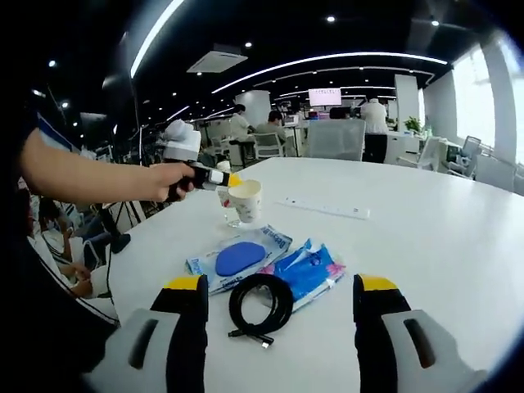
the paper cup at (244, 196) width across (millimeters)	67
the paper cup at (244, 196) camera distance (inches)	14.8
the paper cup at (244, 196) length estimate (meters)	0.095
